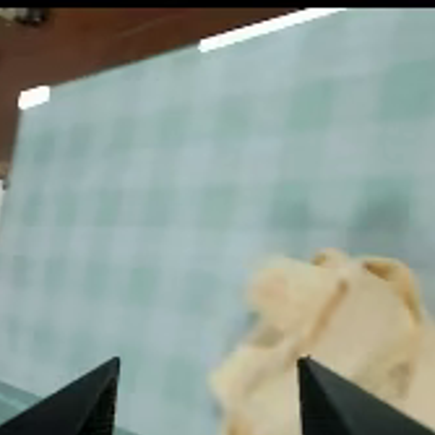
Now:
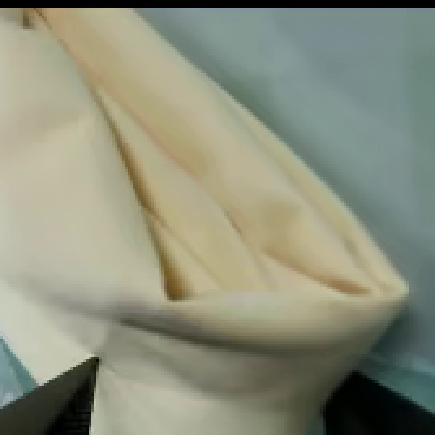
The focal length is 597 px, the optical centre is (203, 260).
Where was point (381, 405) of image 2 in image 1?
on the gripper
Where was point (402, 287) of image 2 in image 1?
out of view
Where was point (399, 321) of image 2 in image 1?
out of view
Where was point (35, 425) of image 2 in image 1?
on the gripper
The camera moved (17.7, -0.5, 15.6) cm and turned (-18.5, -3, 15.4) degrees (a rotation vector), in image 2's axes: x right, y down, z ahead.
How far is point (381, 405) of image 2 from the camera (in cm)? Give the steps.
Match in image 1: it moves with the camera, so can't triangulate
Estimated depth ≈ 15.5 cm
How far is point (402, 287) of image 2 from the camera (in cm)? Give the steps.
Match in image 1: out of view, so can't triangulate
Estimated depth ≈ 14.7 cm
